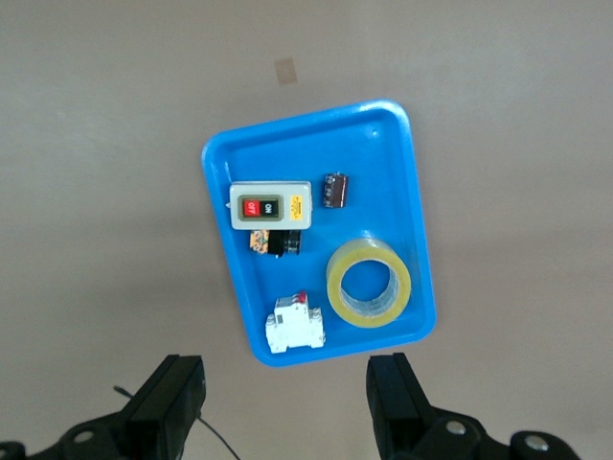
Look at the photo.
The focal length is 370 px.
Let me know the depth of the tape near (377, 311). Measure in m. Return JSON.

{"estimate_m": 0.499}

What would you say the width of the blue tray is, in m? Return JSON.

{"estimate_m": 0.259}

